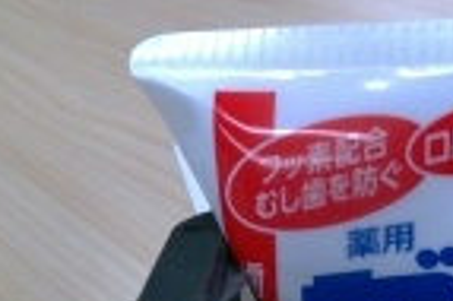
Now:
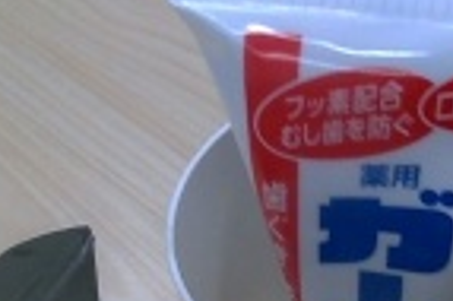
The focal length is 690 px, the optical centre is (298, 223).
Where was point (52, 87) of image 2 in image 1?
[3, 186]
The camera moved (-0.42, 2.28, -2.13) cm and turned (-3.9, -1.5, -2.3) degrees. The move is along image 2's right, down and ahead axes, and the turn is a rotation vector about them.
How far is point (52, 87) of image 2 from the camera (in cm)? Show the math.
Same point in image 1: (3, 186)
Lens distortion: small
With the camera's turn undone = (3, 186) rotated by (3.9, 1.5, 2.3) degrees = (25, 128)
Parallax in y = 128 − 87 = 41 px
Pixels from centre = 128 − 223 = -95 px
Depth = (focal length × move down − pixels from centre × move ahead) ÷ parallax = (690 × 2.28 − (-95) × (-2.13)) ÷ 41 = (1573.2 − 202.35) ÷ 41 = 1370.85 ÷ 41 = 33.4 cm
